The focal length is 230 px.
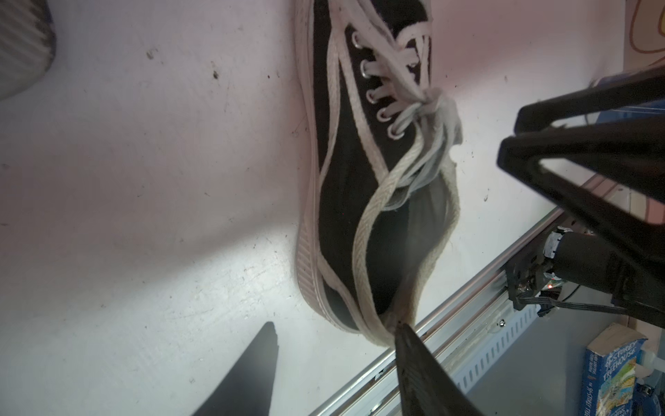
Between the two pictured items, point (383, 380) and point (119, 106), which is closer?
point (119, 106)

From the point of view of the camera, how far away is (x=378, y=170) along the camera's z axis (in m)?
0.113

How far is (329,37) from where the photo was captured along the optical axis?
0.403ft

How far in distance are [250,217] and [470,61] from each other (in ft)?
0.782

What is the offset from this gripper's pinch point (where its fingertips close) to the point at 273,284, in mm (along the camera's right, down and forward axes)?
(-42, 2, 70)

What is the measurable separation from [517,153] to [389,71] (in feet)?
0.239

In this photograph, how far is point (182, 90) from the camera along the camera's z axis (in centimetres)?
12.7

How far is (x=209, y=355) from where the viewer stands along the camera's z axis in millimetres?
153

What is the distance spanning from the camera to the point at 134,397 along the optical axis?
5.40 inches

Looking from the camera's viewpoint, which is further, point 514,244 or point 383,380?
point 514,244

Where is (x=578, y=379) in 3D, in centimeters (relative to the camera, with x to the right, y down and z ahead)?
(46.6, 31.0, 44.0)

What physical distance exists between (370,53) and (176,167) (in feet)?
0.395

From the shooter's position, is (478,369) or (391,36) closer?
(391,36)

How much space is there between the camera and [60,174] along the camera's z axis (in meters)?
0.111

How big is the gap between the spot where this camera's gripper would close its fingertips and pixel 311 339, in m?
0.103

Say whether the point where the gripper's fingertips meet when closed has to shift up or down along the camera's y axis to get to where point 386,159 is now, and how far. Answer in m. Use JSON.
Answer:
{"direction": "up", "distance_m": 0.071}

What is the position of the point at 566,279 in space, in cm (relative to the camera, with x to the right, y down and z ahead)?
(30.5, 9.1, 30.2)

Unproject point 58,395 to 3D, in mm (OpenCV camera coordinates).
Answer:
(-145, 94, 122)

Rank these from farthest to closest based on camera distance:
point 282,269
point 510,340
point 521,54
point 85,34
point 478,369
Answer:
point 510,340 > point 478,369 > point 521,54 > point 282,269 > point 85,34

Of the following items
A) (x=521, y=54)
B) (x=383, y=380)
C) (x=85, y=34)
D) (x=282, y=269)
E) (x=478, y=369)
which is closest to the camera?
(x=85, y=34)

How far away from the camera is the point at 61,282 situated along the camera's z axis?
117 millimetres

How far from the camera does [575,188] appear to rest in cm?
10.5

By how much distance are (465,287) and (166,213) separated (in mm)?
291

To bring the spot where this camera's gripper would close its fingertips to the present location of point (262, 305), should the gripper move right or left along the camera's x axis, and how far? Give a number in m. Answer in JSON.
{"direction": "left", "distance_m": 0.049}

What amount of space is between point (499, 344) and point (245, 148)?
37.7 cm

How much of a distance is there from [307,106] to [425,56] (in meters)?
0.073

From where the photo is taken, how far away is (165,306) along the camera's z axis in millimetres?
138
